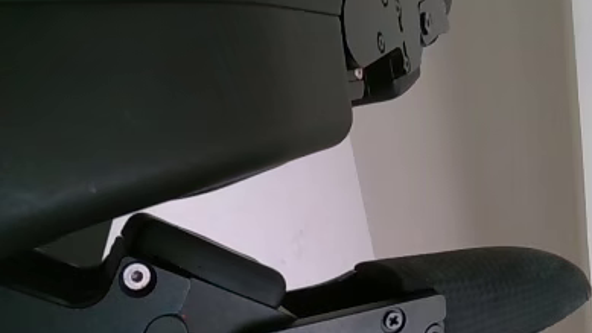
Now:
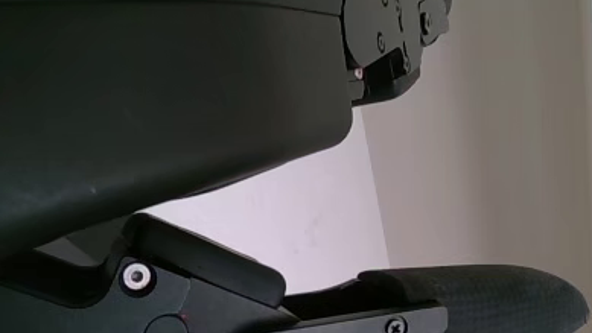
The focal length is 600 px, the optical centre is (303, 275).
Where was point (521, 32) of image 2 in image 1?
[504, 39]
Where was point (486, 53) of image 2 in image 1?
[470, 61]
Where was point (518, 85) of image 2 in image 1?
[502, 92]
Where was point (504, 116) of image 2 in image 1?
[489, 123]
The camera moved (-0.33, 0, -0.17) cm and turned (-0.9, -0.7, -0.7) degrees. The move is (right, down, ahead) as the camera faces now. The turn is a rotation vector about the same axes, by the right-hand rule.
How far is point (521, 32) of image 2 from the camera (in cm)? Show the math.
Same point in image 1: (504, 39)
Lens distortion: small
Without the rotation = (504, 39) rotated by (0.9, 0.7, 0.7) degrees = (516, 30)
Shift in x = 516 - 521 = -5 px, too small to triangulate
Depth ≈ 32.8 cm
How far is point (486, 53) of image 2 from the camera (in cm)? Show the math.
Same point in image 1: (470, 61)
Lens distortion: small
Without the rotation = (470, 61) rotated by (0.9, 0.7, 0.7) degrees = (482, 52)
Shift in x = 482 - 486 = -4 px, too small to triangulate
Depth ≈ 34.2 cm
